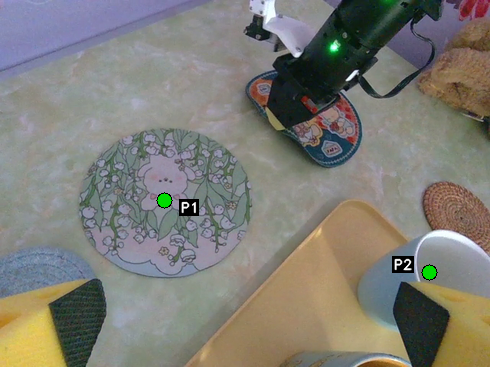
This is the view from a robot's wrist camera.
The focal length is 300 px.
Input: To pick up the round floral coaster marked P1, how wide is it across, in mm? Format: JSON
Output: {"value_mm": 178}
